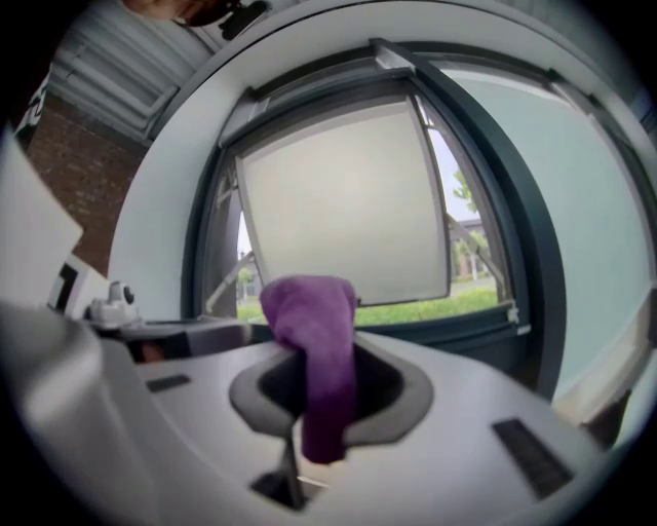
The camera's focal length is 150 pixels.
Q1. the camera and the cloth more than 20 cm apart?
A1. nope

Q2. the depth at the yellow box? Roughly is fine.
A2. no yellow box visible

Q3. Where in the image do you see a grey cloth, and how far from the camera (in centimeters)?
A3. not visible

